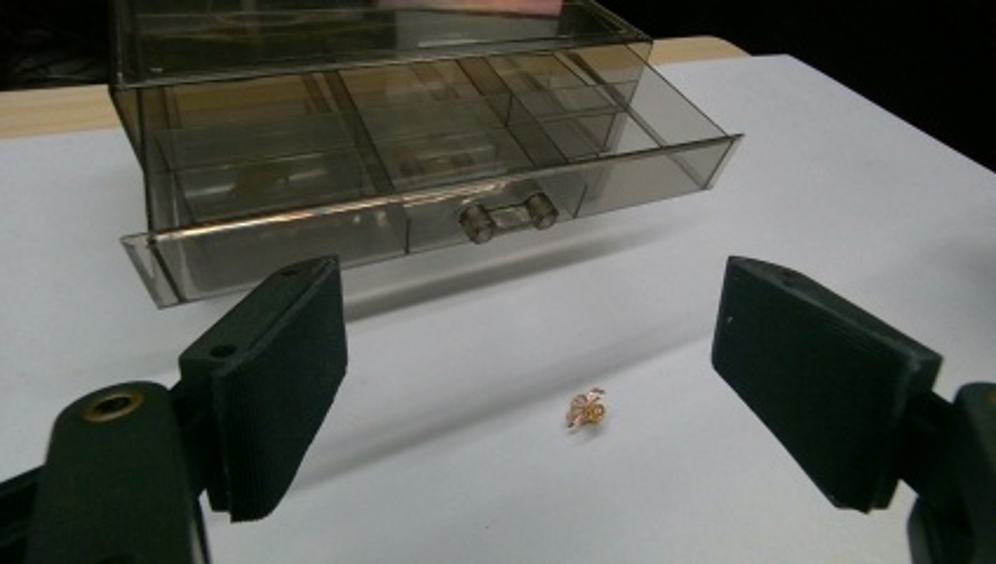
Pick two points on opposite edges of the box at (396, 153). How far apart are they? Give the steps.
Actual size: about 23.4 cm
Edge pixels: (137, 153), (729, 153)
Size in pixels = 729 - 137 = 592 px
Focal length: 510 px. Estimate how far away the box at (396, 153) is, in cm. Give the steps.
Distance = focal length * actual size / size in pixels = 510 * 23.4 / 592 = 20.2 cm
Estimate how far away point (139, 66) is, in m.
0.189
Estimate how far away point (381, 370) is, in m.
0.227
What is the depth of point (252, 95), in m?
0.210
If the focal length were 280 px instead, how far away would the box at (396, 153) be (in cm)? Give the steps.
Distance = focal length * actual size / size in pixels = 280 * 23.4 / 592 = 11.1 cm
